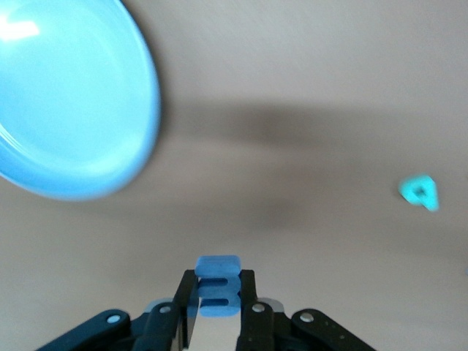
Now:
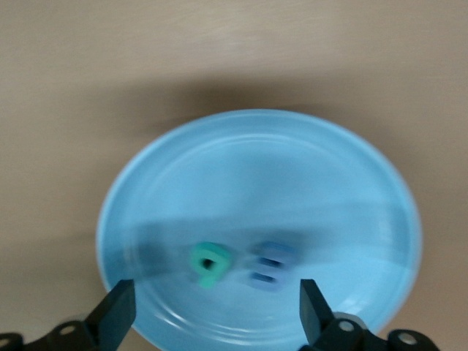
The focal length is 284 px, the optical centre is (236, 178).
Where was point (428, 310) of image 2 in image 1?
[196, 174]
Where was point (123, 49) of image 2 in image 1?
out of view
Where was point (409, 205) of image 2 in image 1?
[140, 43]
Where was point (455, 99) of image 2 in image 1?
out of view
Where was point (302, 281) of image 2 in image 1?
on the gripper
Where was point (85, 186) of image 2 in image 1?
out of view
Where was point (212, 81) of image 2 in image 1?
out of view
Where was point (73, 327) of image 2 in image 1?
on the gripper
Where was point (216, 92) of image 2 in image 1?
out of view
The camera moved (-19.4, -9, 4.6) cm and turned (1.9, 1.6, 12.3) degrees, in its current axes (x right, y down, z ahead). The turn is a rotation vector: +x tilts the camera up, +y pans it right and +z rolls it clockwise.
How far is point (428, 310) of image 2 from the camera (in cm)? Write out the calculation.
Same point in image 1: (196, 174)
Lens distortion: small
With the camera's turn undone = (196, 174) rotated by (-1.9, -1.6, -12.3) degrees = (189, 193)
Parallax in x = 189 - 428 = -239 px
Pixels from centre = 189 - 236 = -47 px
Depth = (focal length * move right - pixels from centre * move ahead) / parallax = (284 * (-19.4) - (-47) * 4.6) / (-239) = (-5509.6 - (-216.2)) / (-239) = -5293.4 / (-239) = 22.1 cm
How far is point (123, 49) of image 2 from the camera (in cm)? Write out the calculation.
Same point in image 1: out of view, so can't triangulate
Depth by eye ~ 15.3 cm
